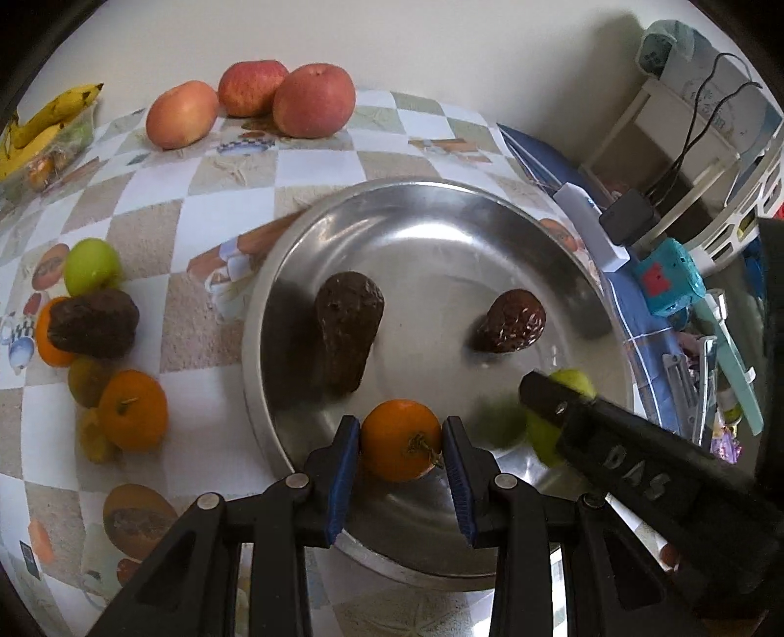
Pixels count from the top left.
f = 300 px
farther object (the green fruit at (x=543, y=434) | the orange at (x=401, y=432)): The green fruit
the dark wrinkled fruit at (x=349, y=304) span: 49mm
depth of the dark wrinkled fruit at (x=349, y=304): 127mm
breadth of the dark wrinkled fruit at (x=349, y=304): 24mm
